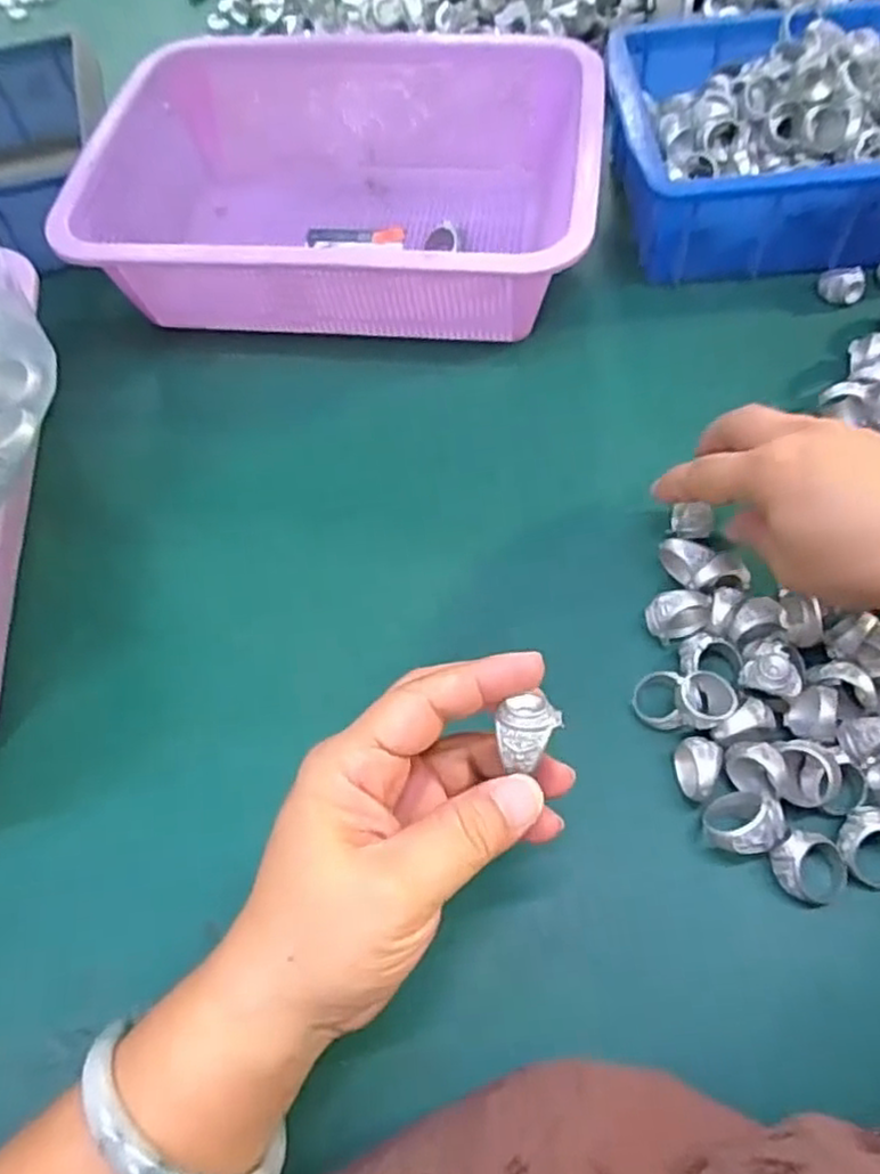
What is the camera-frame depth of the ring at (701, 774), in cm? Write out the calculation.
Edge pixels: (698, 736), (698, 803)
Physical size across the line of sight ≈ 2.8 cm
Size in the image = 803 − 736 = 67 px
Focal length ≈ 770 px
Depth = focal length × physical size / size in the image = 770 × 2.8 / 67 = 32.2 cm
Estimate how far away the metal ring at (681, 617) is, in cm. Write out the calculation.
Edge pixels: (644, 617), (710, 617)
Physical size across the line of sight ≈ 3.0 cm
Size in the image = 710 − 644 = 66 px
Depth = focal length × physical size / size in the image = 770 × 3.0 / 66 = 35.0 cm
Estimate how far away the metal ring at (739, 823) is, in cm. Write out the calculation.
Edge pixels: (701, 823), (787, 823)
Physical size across the line of sight ≈ 3.4 cm
Size in the image = 787 − 701 = 86 px
Depth = focal length × physical size / size in the image = 770 × 3.4 / 86 = 30.4 cm
